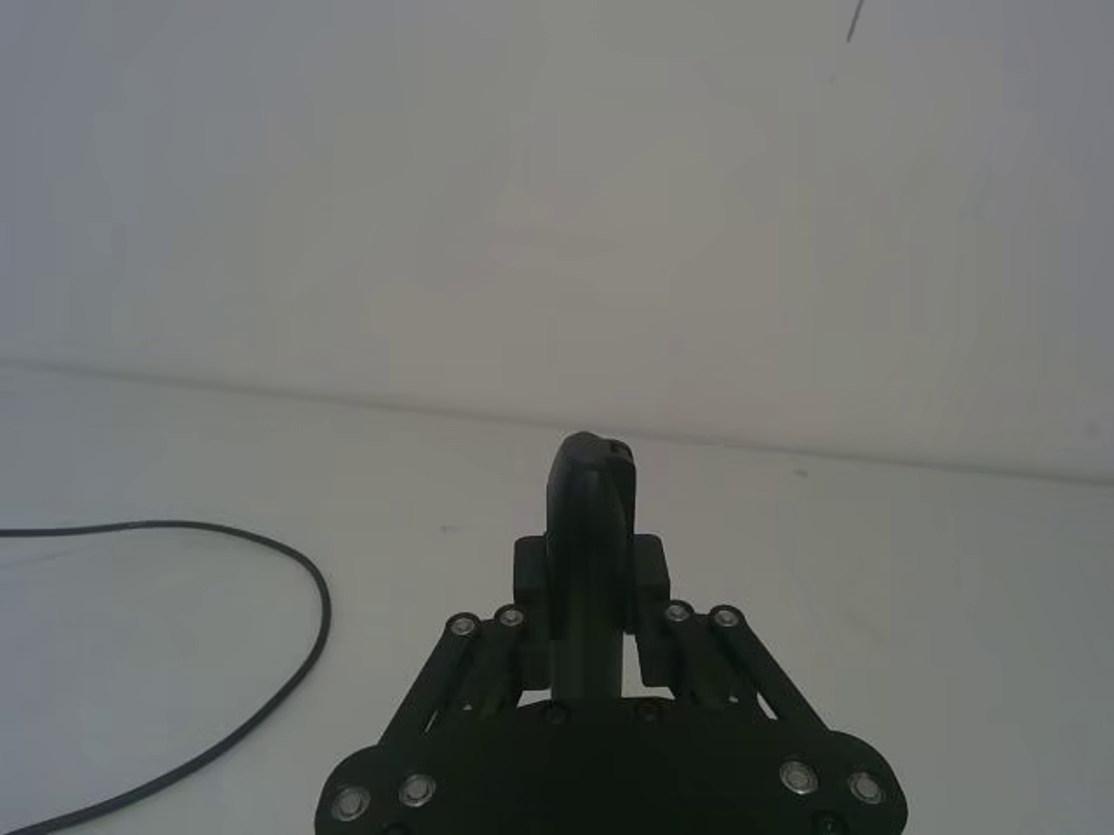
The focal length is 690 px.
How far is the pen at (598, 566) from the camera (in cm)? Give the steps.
Physical size ≈ 1.9 cm
Edge pixels: (546, 565), (633, 567)
Size in pixels = √((633 - 546)² + (567 - 565)²) = 87 px
Distance from the camera = focal length × physical size / size in pixels = 690 × 1.9 / 87 = 15.1 cm
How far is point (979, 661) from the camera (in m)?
0.356
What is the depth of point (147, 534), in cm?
44.0
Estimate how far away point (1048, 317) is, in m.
0.481
